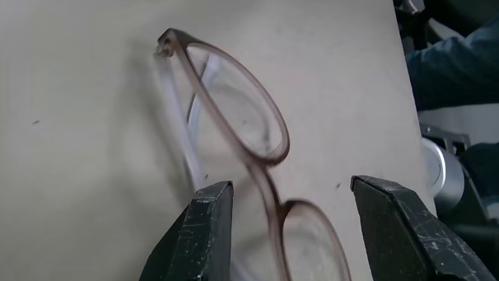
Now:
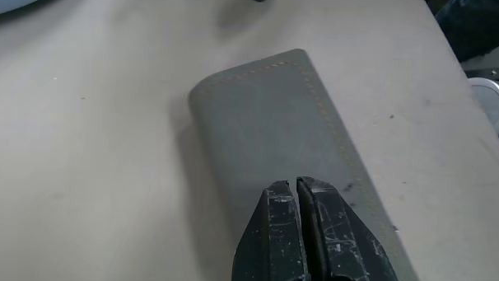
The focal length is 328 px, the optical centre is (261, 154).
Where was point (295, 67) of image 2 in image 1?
moved
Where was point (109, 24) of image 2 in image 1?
out of view
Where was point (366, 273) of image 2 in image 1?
on the gripper
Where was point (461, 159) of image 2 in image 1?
hidden
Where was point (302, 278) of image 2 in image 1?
on the gripper
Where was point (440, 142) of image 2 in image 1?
hidden
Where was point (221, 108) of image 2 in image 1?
moved
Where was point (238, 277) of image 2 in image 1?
on the gripper
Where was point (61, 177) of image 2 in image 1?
out of view
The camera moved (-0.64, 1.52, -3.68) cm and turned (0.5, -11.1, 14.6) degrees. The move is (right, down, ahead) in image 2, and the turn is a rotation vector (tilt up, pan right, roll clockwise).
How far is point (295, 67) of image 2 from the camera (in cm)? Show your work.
Match in image 1: it moved, so can't triangulate
Depth by eye: about 16.9 cm
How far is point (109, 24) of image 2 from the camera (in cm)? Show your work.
Match in image 1: out of view, so can't triangulate
Depth by eye: about 19.4 cm
